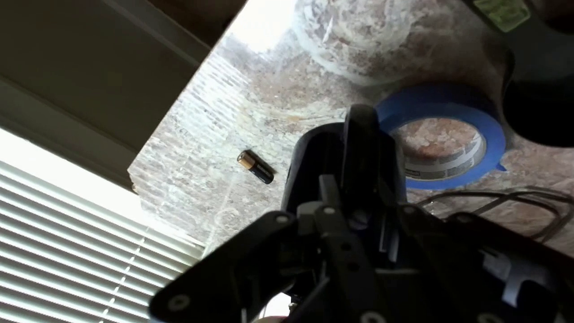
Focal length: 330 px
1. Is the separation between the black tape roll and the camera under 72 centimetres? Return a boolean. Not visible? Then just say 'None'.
None
2. At which pixel can you see a battery, and how far away, in centimeters? Not visible? Then just say 'None'.
<256, 168>, 37.1 centimetres
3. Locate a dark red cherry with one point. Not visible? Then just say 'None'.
None
